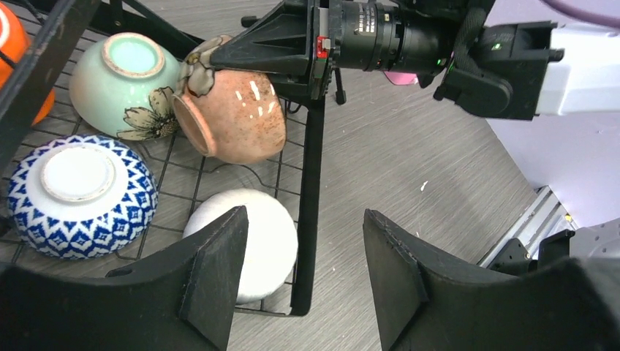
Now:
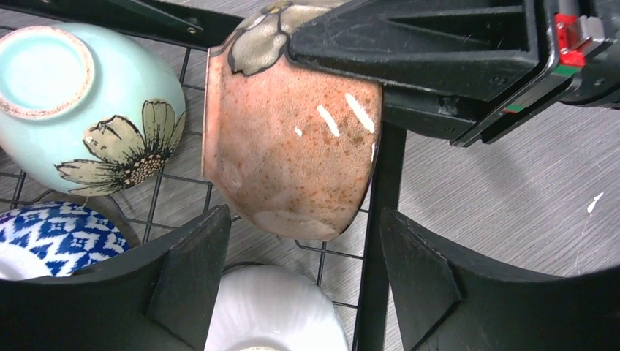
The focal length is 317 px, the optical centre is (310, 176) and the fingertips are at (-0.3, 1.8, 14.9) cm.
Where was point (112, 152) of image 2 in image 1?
[160, 107]
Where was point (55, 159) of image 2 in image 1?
[127, 105]
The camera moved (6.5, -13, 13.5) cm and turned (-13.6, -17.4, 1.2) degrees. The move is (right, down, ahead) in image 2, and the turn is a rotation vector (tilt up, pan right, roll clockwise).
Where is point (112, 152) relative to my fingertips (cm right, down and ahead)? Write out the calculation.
Match in image 1: (160, 107)
Lens distortion: small
With the camera's turn undone = (160, 107) rotated by (13.6, 17.4, -1.2) degrees = (257, 35)
Disparity in x = 257 - 112 = 145 px
Pixels from centre = 257 - 310 = -53 px
Depth = (focal length * move right - pixels from centre * move ahead) / disparity = (317 * 6.5 - (-53) * 13.5) / 145 = (2060.5 - (-715.5)) / 145 = 2776 / 145 = 19.1 cm
Right of the camera = (x - centre x) * depth / focal length = (112 - 310) * 19.1 / 317 = -11.9 cm
Down from the camera = (y - centre y) * depth / focal length = (152 - 176) * 19.1 / 317 = -1.4 cm
From the fingertips = (right, down, depth) - fingertips = (-11.9, -1.4, 19.1) - (-0.3, 1.8, 14.9) = (-11.6, -3.2, 4.2) cm
Between the fingers? no
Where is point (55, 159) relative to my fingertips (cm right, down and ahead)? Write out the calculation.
Match in image 1: (127, 105)
Lens distortion: small
With the camera's turn undone = (127, 105) rotated by (13.6, 17.4, -1.2) degrees = (228, 37)
Disparity in x = 228 - 55 = 173 px
Pixels from centre = 228 - 310 = -82 px
Depth = (focal length * move right - pixels from centre * move ahead) / disparity = (317 * 6.5 - (-82) * 13.5) / 173 = (2060.5 - (-1107)) / 173 = 3167.5 / 173 = 18.3 cm
Right of the camera ≈ -14.9 cm
Down from the camera ≈ -1.0 cm
From the fingertips = (right, down, depth) - fingertips = (-14.9, -1.0, 18.3) - (-0.3, 1.8, 14.9) = (-14.6, -2.8, 3.4) cm
Between the fingers? no
